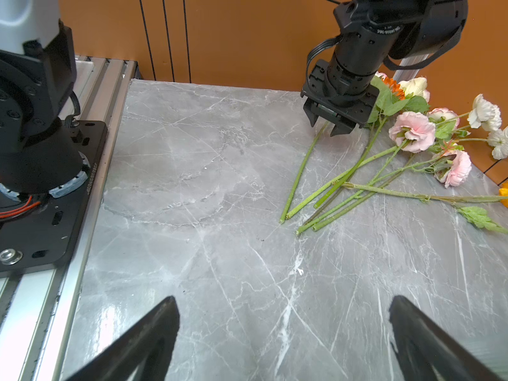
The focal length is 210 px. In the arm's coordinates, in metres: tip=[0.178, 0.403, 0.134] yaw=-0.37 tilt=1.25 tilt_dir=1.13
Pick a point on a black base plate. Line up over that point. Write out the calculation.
Black base plate: pixel (44, 238)
Where the gripper would land: (249, 355)
Gap right in the image: about -0.193 m
Gap up in the image: about 0.074 m
Image right, in the arm's axes = (cos(yaw), sin(yaw)) = (cos(-0.37), sin(-0.37)) = (0.932, -0.362)
Image up, in the arm's axes = (-sin(yaw), cos(yaw)) = (0.362, 0.932)
Move = gap right * image right + gap up * image up = -0.193 * (0.932, -0.362) + 0.074 * (0.362, 0.932) = (-0.153, 0.139) m
Goal = tip + move = (0.178, 0.403) + (-0.153, 0.139) = (0.025, 0.542) m
Distance to move = sqrt((-0.153)^2 + 0.139^2) = 0.207 m
Lined up to begin with (within 0.02 m)? 0.207 >= 0.02, so no
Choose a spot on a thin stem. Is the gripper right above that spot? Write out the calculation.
Thin stem: pixel (301, 170)
Where the gripper would land: (249, 355)
Gap right in the image: about 0.059 m
Gap up in the image: about 0.224 m
Image right, in the arm's axes = (cos(yaw), sin(yaw)) = (cos(-0.37), sin(-0.37)) = (0.932, -0.362)
Image up, in the arm's axes = (-sin(yaw), cos(yaw)) = (0.362, 0.932)
Move = gap right * image right + gap up * image up = 0.059 * (0.932, -0.362) + 0.224 * (0.362, 0.932) = (0.136, 0.187) m
Goal = tip + move = (0.178, 0.403) + (0.136, 0.187) = (0.314, 0.590) m
Distance to move = sqrt(0.136^2 + 0.187^2) = 0.231 m
Lined up (within 0.02 m)? 0.231 >= 0.02, so no
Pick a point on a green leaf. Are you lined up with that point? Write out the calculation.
Green leaf: pixel (474, 213)
Where the gripper would land: (249, 355)
Gap right in the image: about 0.360 m
Gap up in the image: about 0.188 m
Image right, in the arm's axes = (cos(yaw), sin(yaw)) = (cos(-0.37), sin(-0.37)) = (0.932, -0.362)
Image up, in the arm's axes = (-sin(yaw), cos(yaw)) = (0.362, 0.932)
Move = gap right * image right + gap up * image up = 0.360 * (0.932, -0.362) + 0.188 * (0.362, 0.932) = (0.404, 0.045) m
Goal = tip + move = (0.178, 0.403) + (0.404, 0.045) = (0.582, 0.448) m
Distance to move = sqrt(0.404^2 + 0.045^2) = 0.406 m
Lined up (within 0.02 m)? 0.406 >= 0.02, so no
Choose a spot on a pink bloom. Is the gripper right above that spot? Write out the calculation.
Pink bloom: pixel (413, 122)
Where the gripper would land: (249, 355)
Gap right in the image: about 0.259 m
Gap up in the image: about 0.319 m
Image right, in the arm's axes = (cos(yaw), sin(yaw)) = (cos(-0.37), sin(-0.37)) = (0.932, -0.362)
Image up, in the arm's axes = (-sin(yaw), cos(yaw)) = (0.362, 0.932)
Move = gap right * image right + gap up * image up = 0.259 * (0.932, -0.362) + 0.319 * (0.362, 0.932) = (0.357, 0.204) m
Goal = tip + move = (0.178, 0.403) + (0.357, 0.204) = (0.535, 0.607) m
Distance to move = sqrt(0.357^2 + 0.204^2) = 0.411 m
Lined up (within 0.02 m)? 0.411 >= 0.02, so no
